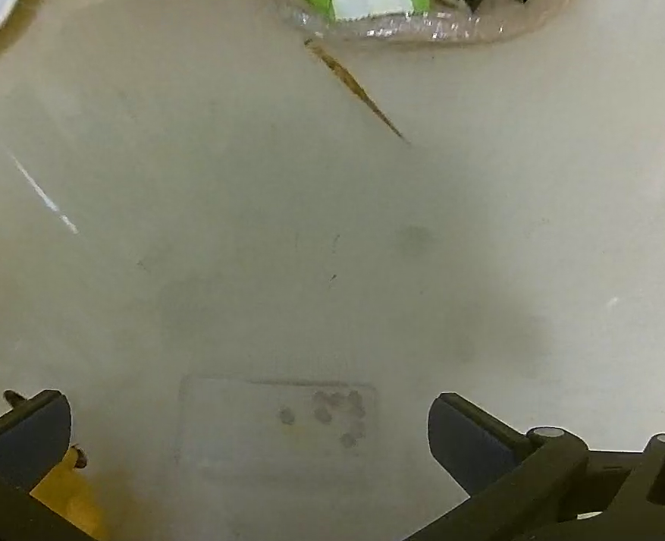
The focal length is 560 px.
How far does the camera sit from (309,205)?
0.23 metres

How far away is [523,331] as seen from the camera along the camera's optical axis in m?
0.21

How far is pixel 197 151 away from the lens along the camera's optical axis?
0.25 metres

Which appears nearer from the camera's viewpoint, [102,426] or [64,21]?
[102,426]

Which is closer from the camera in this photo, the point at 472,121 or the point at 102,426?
the point at 102,426

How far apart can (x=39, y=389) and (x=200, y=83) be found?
0.16 meters

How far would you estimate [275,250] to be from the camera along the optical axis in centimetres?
22.4

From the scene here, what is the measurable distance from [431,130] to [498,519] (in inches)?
8.03

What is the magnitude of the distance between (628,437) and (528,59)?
0.19m

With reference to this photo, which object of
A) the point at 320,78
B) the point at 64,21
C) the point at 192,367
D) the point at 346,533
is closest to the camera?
the point at 346,533

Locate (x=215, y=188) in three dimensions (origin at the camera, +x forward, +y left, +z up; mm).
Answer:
(237, 50, 35)

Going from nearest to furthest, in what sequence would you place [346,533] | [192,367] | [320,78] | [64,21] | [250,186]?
[346,533] → [192,367] → [250,186] → [320,78] → [64,21]

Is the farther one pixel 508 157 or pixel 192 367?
pixel 508 157

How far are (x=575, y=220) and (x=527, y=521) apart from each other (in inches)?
7.20

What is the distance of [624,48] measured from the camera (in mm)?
274

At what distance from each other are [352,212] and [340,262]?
23mm

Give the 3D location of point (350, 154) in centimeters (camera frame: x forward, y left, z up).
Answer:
(24.3, -0.8, 5.0)

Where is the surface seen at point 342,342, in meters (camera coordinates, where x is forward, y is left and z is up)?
(0.207, -0.004, -0.026)

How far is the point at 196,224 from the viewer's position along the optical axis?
230 millimetres

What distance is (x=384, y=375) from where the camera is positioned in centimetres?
20.1

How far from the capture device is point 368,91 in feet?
0.85

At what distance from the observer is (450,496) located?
0.596 ft

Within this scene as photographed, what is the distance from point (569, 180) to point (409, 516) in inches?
6.13
